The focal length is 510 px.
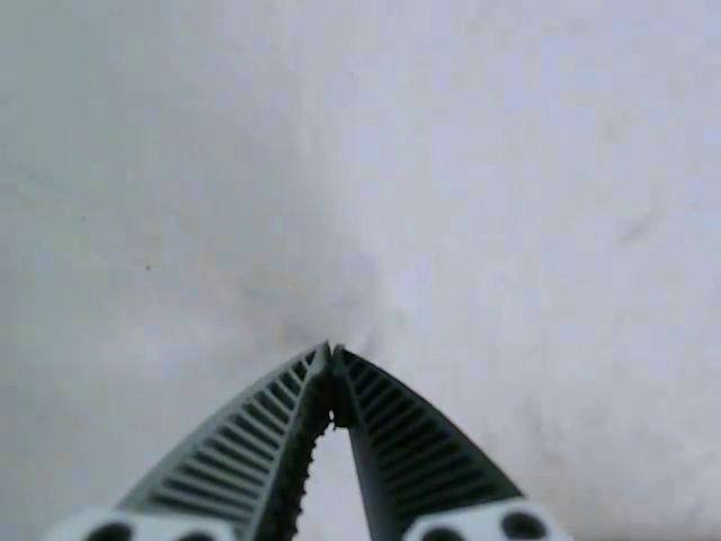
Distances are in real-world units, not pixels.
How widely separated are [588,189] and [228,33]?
8.8 cm

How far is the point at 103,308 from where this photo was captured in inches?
4.92

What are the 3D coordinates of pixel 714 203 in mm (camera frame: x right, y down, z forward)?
(83, -16, 119)

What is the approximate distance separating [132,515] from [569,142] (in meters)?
0.112

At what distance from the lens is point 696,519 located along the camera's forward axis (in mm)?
138

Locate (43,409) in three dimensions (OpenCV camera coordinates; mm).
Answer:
(-82, 35, 131)

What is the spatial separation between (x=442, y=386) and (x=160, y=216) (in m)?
0.080

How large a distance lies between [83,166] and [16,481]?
0.288 feet

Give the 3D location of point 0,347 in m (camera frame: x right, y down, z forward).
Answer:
(-0.090, 0.019, 0.127)

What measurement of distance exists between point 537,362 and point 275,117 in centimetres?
8.7

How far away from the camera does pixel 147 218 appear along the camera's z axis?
0.120m

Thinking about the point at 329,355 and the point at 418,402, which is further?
the point at 329,355

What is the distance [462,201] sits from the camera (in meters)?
0.119

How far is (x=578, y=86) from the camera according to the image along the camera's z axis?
113mm

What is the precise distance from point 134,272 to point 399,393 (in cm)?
7.0

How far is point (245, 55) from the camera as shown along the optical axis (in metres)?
0.112

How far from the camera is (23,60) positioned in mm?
112

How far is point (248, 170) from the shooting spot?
117mm

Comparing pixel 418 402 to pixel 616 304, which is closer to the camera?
pixel 418 402

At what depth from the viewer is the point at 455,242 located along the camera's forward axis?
0.398 ft
